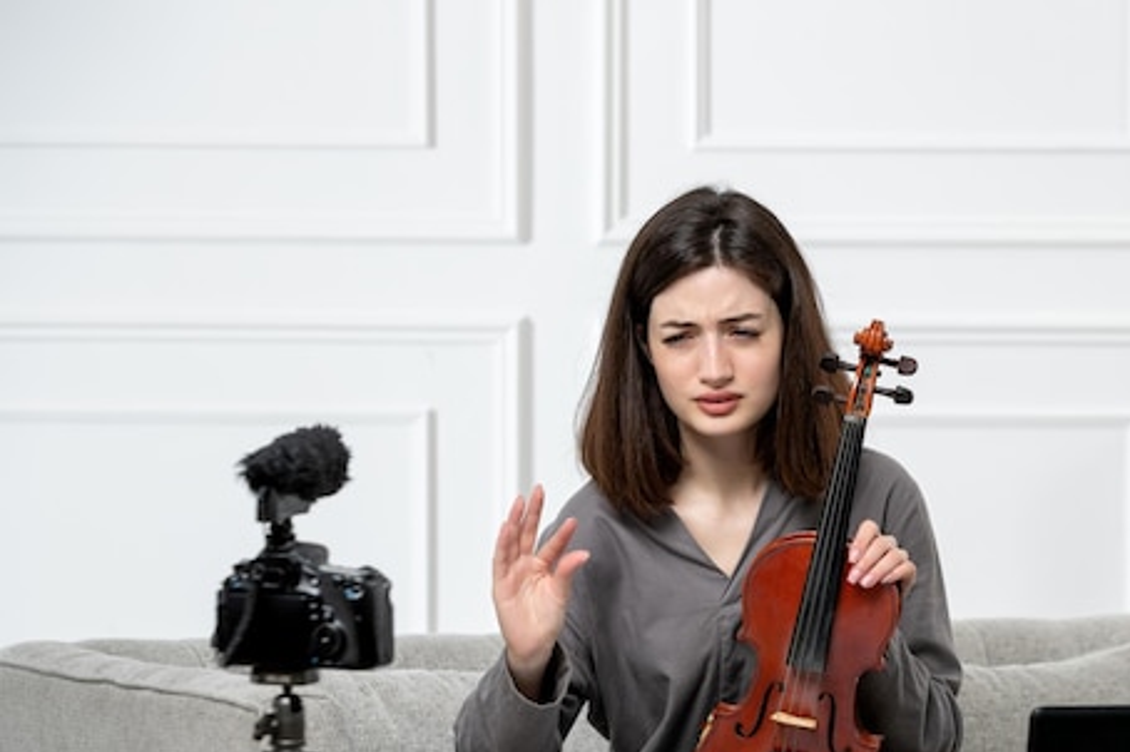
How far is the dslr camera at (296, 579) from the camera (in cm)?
396.9
